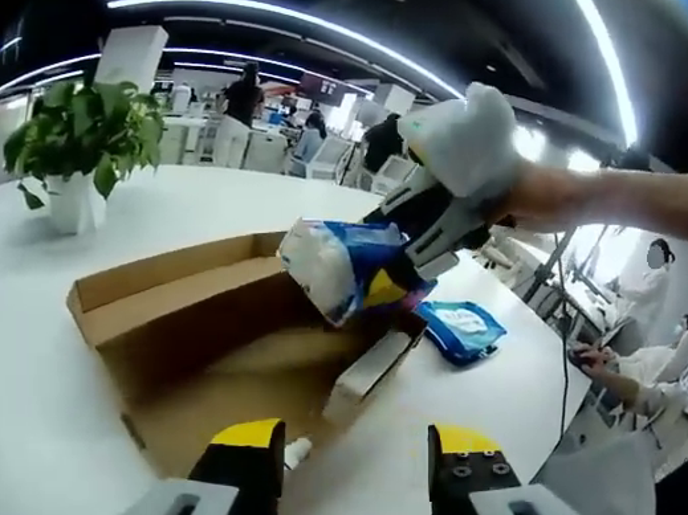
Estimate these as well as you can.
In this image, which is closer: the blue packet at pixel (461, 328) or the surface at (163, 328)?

the surface at (163, 328)

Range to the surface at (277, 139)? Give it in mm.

2764mm

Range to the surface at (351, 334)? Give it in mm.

358mm

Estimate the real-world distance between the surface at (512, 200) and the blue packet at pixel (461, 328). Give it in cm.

27.5cm

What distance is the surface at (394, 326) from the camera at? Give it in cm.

31.4cm

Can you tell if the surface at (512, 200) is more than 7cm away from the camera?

yes

